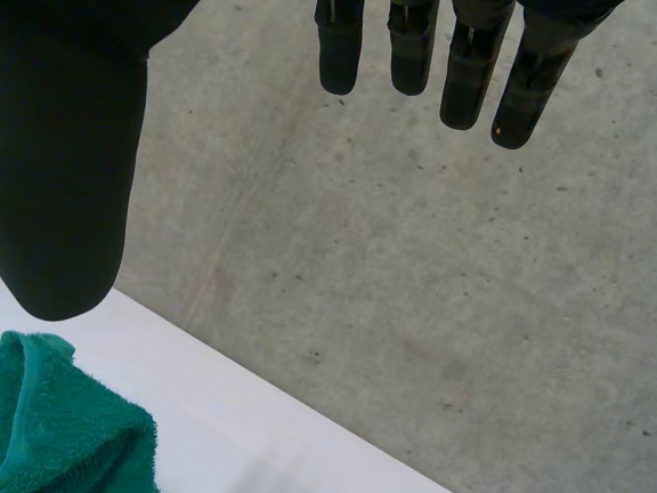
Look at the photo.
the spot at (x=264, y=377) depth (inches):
27.4
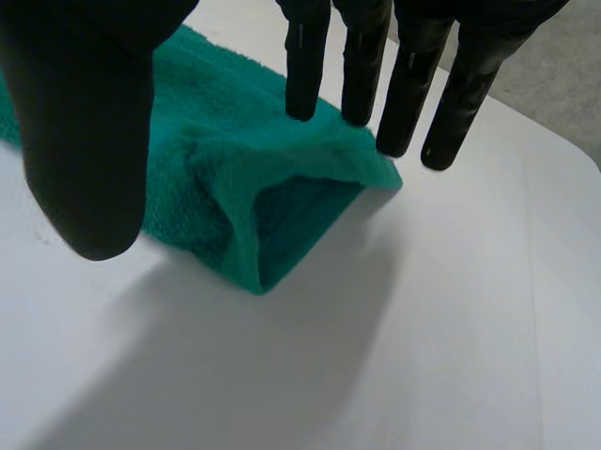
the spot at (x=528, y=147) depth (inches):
18.3
